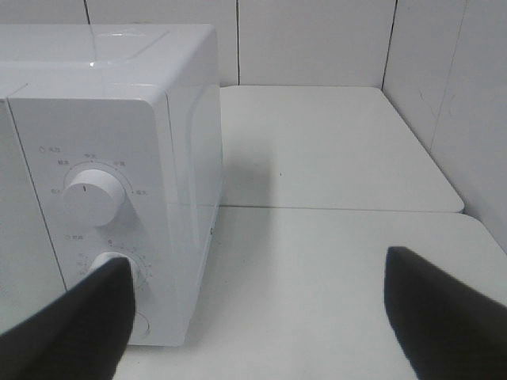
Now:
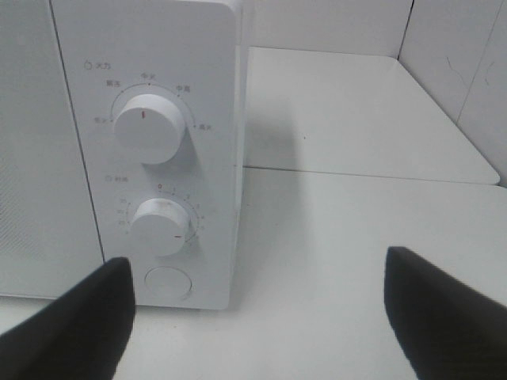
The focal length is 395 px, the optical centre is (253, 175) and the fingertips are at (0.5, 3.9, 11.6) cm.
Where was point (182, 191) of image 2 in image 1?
[129, 245]
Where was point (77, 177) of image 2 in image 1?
[42, 236]
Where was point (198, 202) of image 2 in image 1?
[144, 253]
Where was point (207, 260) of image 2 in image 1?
[159, 303]
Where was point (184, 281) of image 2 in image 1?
[142, 321]
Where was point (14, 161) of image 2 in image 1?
out of view
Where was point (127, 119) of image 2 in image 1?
[72, 193]
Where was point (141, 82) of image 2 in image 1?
[85, 160]
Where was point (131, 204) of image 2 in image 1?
[87, 257]
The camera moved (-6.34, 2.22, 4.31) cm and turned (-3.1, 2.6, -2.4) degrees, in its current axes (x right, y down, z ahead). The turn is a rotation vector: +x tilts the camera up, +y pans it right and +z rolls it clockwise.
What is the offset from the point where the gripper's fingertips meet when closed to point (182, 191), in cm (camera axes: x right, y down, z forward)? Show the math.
In image 1: (129, 245)
Lens distortion: small
Corrected for the turn = (129, 245) rotated by (3.1, -2.6, 2.4) degrees = (108, 218)
Shift in x = 108 - 182 = -74 px
Pixels from centre = 108 - 253 = -145 px
Depth = (focal length * move right - pixels from centre * move ahead) / shift = (395 * (-6.34) - (-145) * 4.31) / (-74) = (-2504.3 - (-624.95)) / (-74) = -1879.35 / (-74) = 25.4 cm
Right of the camera = (x - centre x) * depth / focal length = (182 - 253) * 25.4 / 395 = -4.6 cm
Down from the camera = (y - centre y) * depth / focal length = (191 - 175) * 25.4 / 395 = 1.0 cm
From the fingertips = (right, down, depth) - fingertips = (-4.6, 1.0, 25.4) - (0.5, 3.9, 11.6) = (-5.1, -2.9, 13.8) cm
Would closing now pinch that exact spot? no
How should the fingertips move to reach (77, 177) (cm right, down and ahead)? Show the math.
In image 1: (42, 236)
Lens distortion: small
Corrected for the turn = (42, 236) rotated by (3.1, -2.6, 2.4) degrees = (18, 206)
Shift in x = 18 - 77 = -59 px
Pixels from centre = 18 - 253 = -235 px
Depth = (focal length * move right - pixels from centre * move ahead) / shift = (395 * (-6.34) - (-235) * 4.31) / (-59) = (-2504.3 - (-1012.85)) / (-59) = -1491.45 / (-59) = 25.3 cm
Right of the camera = (x - centre x) * depth / focal length = (77 - 253) * 25.3 / 395 = -11.3 cm
Down from the camera = (y - centre y) * depth / focal length = (177 - 175) * 25.3 / 395 = 0.1 cm
From the fingertips = (right, down, depth) - fingertips = (-11.3, 0.1, 25.3) - (0.5, 3.9, 11.6) = (-11.8, -3.8, 13.7) cm
Would closing now pinch that exact spot? no
